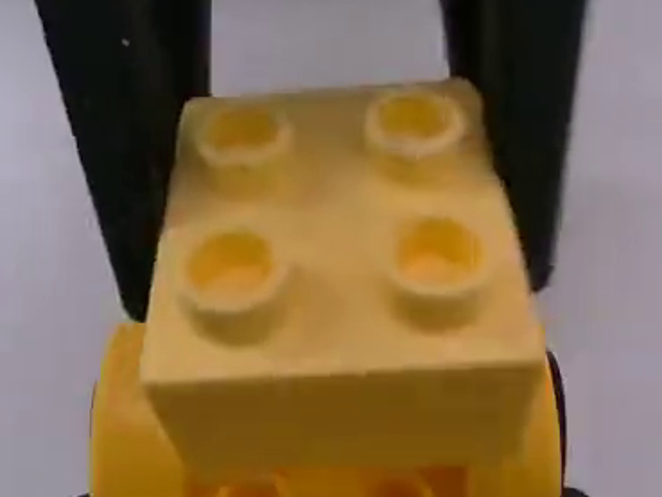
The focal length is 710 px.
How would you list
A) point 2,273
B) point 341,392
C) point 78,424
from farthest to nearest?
point 2,273, point 78,424, point 341,392

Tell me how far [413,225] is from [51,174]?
128 millimetres

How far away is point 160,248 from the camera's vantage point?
0.218ft

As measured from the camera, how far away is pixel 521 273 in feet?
0.208

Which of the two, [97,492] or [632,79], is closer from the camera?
[97,492]

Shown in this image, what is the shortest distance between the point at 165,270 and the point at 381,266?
20 mm

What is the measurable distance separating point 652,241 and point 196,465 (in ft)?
0.389

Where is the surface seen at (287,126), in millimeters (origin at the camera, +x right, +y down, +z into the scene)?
(-4, -13, 74)

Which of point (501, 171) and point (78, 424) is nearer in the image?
point (501, 171)

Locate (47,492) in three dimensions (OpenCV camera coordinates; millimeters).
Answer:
(-45, 39, 110)

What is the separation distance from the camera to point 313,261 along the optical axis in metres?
0.065

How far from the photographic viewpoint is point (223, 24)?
224mm

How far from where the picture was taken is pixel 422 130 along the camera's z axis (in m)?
0.076

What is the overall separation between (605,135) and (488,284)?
0.134m

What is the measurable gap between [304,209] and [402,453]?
0.026 meters

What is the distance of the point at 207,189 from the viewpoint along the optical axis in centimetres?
7.0

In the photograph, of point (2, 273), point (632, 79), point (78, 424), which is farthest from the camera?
point (632, 79)

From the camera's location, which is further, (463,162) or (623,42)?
(623,42)

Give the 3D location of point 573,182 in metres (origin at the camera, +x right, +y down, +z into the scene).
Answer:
(0.057, -0.016, 0.166)

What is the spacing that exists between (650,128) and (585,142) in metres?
0.019

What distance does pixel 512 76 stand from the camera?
0.218 feet

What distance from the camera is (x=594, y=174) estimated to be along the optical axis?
0.168m

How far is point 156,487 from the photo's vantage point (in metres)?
0.079
